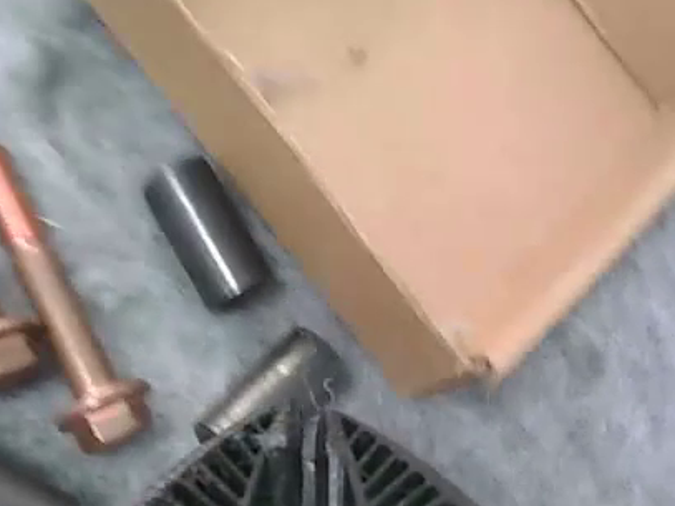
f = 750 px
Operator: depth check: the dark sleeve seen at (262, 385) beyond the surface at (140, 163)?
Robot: no
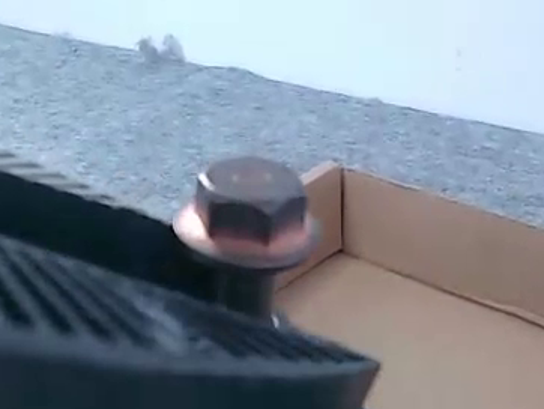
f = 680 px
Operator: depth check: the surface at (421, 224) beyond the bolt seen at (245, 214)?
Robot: yes
